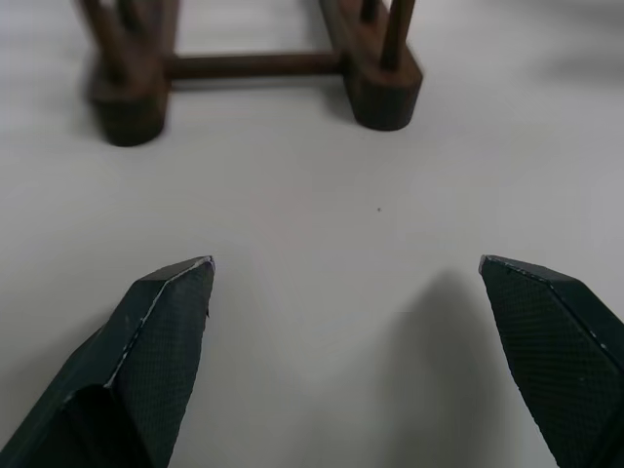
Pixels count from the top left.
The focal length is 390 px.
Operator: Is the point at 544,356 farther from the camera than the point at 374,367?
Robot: nope
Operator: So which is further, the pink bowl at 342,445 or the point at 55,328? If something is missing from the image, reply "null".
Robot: null
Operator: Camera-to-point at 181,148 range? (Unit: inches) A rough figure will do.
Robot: 6
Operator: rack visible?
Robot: yep
